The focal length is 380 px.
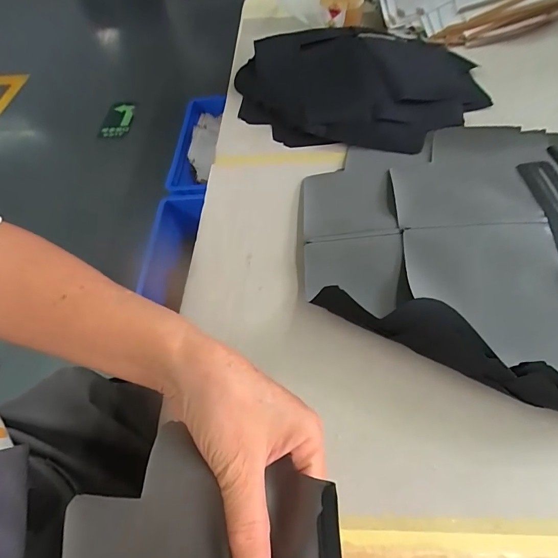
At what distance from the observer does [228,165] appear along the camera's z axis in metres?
0.434

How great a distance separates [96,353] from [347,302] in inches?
7.01

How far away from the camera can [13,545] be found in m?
0.204

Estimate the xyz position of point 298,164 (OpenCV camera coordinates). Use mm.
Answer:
(22, -131, 430)

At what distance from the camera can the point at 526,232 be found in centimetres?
31.4

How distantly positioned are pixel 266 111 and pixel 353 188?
0.159 metres

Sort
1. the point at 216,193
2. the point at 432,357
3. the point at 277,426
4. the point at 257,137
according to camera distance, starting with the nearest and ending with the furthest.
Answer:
1. the point at 277,426
2. the point at 432,357
3. the point at 216,193
4. the point at 257,137

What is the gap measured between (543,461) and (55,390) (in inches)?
16.69

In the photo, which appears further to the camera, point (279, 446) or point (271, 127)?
point (271, 127)

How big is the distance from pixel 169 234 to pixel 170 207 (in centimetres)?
10.0

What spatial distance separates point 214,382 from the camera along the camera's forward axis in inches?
8.14

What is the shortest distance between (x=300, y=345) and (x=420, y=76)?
1.270 feet

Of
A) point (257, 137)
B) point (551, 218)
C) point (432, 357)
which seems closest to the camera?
point (432, 357)

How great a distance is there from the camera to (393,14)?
0.569 meters

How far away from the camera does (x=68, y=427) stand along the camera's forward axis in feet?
1.189

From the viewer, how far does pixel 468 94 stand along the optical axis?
1.532ft

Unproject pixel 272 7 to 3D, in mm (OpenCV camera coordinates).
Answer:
(-11, -471, 652)

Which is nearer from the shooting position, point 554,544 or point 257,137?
point 554,544

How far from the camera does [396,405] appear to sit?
278 millimetres

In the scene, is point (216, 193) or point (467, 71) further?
point (467, 71)

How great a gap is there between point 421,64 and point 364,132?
0.550ft

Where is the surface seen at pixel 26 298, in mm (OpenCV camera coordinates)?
(-160, 12, 239)

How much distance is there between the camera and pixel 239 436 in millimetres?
197
